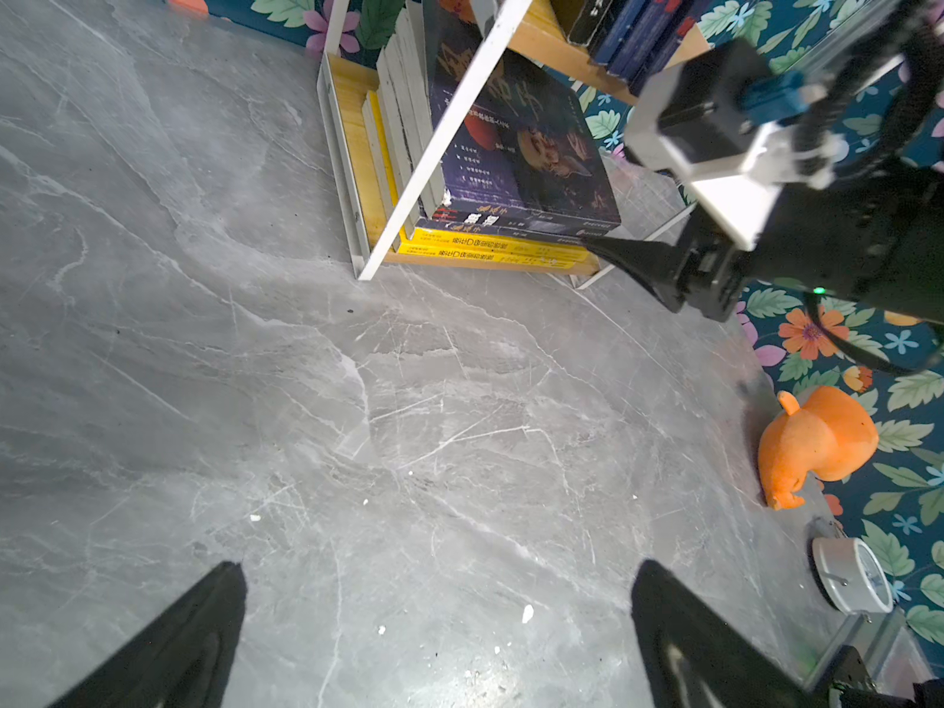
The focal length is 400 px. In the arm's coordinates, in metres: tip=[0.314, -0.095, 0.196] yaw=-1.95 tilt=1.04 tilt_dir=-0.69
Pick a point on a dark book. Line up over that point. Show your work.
Dark book: pixel (579, 30)
Spot straight below the gripper: (291, 591)
Gap right in the image: about 0.053 m
Gap up in the image: about 0.214 m
Image right, in the arm's axes = (cos(yaw), sin(yaw)) = (cos(-1.95), sin(-1.95)) = (-0.370, -0.929)
Image up, in the arm's axes = (-sin(yaw), cos(yaw)) = (0.929, -0.370)
Move = gap right * image right + gap up * image up = 0.053 * (-0.370, -0.929) + 0.214 * (0.929, -0.370) = (0.179, -0.128) m
Target = tip + move = (0.314, -0.095) + (0.179, -0.128) = (0.493, -0.223) m
Length of the move = sqrt(0.179^2 + (-0.128)^2) = 0.220 m
Lined up to begin with (within 0.02 m)? 0.220 >= 0.02, so no
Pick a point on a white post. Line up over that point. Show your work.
White post: pixel (449, 128)
Spot straight below the gripper: (291, 591)
Gap right in the image: about 0.017 m
Gap up in the image: about 0.201 m
Image right, in the arm's axes = (cos(yaw), sin(yaw)) = (cos(-1.95), sin(-1.95)) = (-0.370, -0.929)
Image up, in the arm's axes = (-sin(yaw), cos(yaw)) = (0.929, -0.370)
Move = gap right * image right + gap up * image up = 0.017 * (-0.370, -0.929) + 0.201 * (0.929, -0.370) = (0.180, -0.090) m
Target = tip + move = (0.314, -0.095) + (0.180, -0.090) = (0.494, -0.185) m
Length of the move = sqrt(0.180^2 + (-0.090)^2) = 0.201 m
Lined up to begin with (within 0.02 m)? 0.201 >= 0.02, so no
